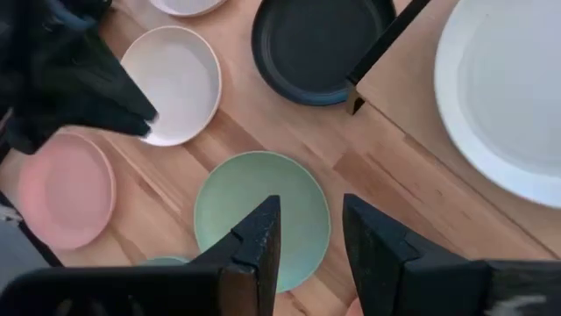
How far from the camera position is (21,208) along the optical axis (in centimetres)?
51.7

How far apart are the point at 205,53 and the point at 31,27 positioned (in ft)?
0.92

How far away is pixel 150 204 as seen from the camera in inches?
18.48

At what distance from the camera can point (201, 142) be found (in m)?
0.45

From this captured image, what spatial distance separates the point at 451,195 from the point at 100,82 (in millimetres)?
404

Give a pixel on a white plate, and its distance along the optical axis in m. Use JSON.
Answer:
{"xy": [507, 96], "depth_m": 0.218}

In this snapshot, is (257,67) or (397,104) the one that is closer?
(397,104)

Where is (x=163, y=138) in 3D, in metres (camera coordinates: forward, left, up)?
(0.454, 0.196, 0.034)

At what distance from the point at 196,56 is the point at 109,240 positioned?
1.132 feet

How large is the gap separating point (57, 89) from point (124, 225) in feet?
1.11

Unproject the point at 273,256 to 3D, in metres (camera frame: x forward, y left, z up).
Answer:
(0.080, 0.003, -0.027)

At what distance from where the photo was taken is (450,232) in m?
0.37

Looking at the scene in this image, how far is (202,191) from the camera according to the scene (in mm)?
441

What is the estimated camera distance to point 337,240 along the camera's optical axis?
0.40 metres

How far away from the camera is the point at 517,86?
217mm

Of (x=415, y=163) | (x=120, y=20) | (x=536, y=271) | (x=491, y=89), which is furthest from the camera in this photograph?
(x=120, y=20)

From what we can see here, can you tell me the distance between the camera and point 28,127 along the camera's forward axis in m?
0.22

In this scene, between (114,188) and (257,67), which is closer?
(257,67)
